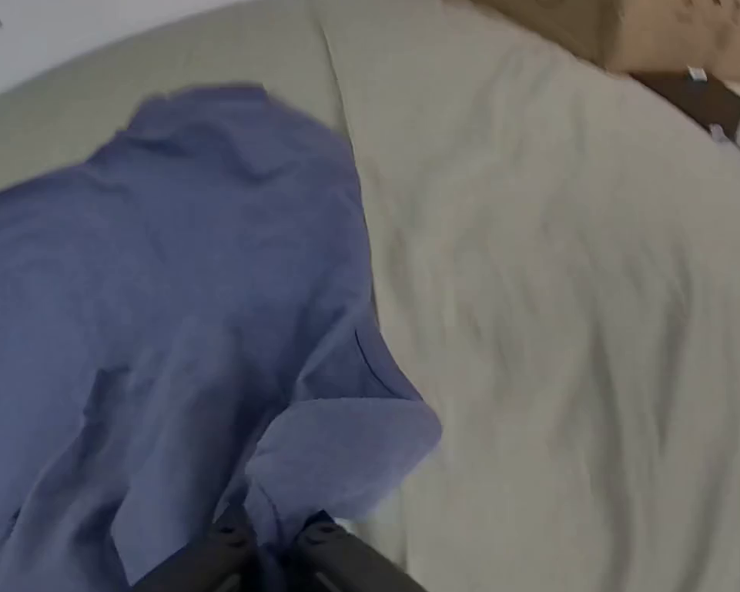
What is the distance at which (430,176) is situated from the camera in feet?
1.149

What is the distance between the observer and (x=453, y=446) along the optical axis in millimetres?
218

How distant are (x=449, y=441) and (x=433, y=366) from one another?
0.045 m

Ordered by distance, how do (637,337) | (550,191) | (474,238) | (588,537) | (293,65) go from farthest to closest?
(293,65)
(550,191)
(474,238)
(637,337)
(588,537)

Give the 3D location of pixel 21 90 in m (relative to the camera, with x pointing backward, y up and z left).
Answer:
(-0.621, 0.441, 0.666)

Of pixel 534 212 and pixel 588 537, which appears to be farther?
pixel 534 212

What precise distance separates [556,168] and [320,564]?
0.375m

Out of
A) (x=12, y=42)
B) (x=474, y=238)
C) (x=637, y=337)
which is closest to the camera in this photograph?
(x=637, y=337)

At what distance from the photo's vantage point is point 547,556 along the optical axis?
7.21 inches

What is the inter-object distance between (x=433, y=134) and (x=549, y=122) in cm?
13.1

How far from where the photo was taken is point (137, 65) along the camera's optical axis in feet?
1.875

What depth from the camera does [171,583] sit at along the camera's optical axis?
0.205ft

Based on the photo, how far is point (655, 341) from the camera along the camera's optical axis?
0.845 feet

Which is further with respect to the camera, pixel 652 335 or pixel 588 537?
pixel 652 335

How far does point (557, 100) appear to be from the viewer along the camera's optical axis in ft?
1.455

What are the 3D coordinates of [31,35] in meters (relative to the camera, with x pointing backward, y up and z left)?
(-0.611, 0.570, 0.655)

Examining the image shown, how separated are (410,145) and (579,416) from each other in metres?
0.259

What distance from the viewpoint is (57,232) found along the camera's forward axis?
24.5cm

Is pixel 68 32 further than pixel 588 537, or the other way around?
pixel 68 32

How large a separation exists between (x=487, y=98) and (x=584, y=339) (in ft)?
0.960

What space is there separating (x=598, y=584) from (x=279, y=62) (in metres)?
0.599

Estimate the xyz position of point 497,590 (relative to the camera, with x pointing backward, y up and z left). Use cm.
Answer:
(-17.4, -13.5, -6.8)

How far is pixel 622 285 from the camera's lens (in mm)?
284
